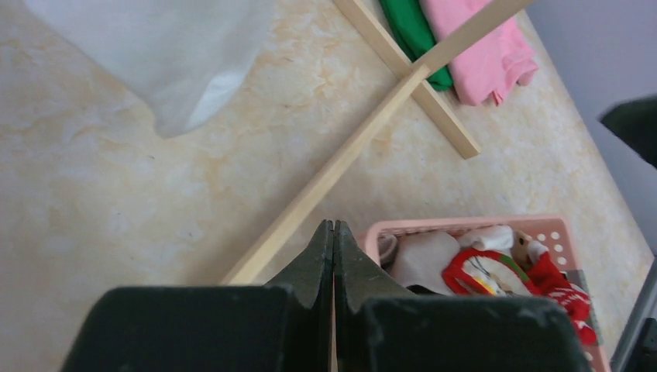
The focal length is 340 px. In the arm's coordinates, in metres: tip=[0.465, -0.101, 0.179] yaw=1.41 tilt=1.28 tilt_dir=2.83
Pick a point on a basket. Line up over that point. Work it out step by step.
Basket: pixel (544, 226)
Where the gripper would land: (263, 261)
Gap right in the picture ≈ 0.335 m
Gap up in the picture ≈ 0.064 m
Picture right, in the arm's axes = (cos(yaw), sin(yaw)) = (cos(1.41), sin(1.41)) = (0.160, 0.987)
Picture up, in the arm's axes = (-sin(yaw), cos(yaw)) = (-0.987, 0.160)
Move = gap right × picture right + gap up × picture up = 0.335 × (0.160, 0.987) + 0.064 × (-0.987, 0.160) = (-0.010, 0.341) m
Goal = tip + move = (0.465, -0.101) + (-0.010, 0.341) = (0.455, 0.240) m
Length of the move = √((-0.010)² + 0.341²) = 0.341 m
Lined up to begin with (within 0.02 m)? 0.341 ≥ 0.02, so no
